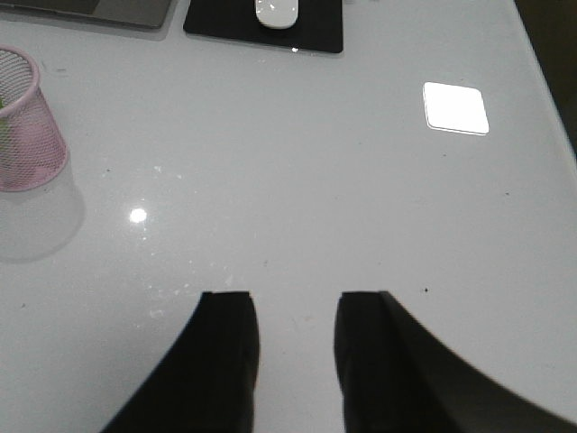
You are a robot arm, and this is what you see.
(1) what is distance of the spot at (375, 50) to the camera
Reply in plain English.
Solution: The spot at (375, 50) has a depth from the camera of 0.597m.
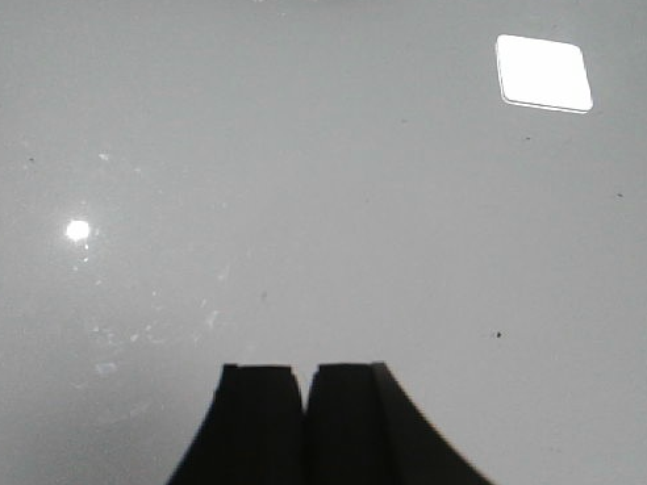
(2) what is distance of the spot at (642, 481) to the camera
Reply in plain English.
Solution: The spot at (642, 481) has a depth from the camera of 0.381m.
